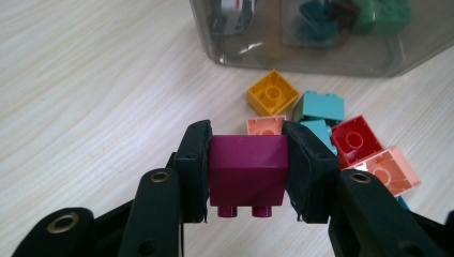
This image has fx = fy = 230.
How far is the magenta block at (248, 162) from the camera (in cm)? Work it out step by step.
Physical size ≈ 3.1 cm
Edge pixels: (248, 136), (248, 206)
Apparent size = 206 - 136 = 70 px
Distance = focal length × physical size / apparent size = 230 × 3.1 / 70 = 10.2 cm
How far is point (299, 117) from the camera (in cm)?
18.8
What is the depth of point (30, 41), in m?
0.239
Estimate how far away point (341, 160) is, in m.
0.178
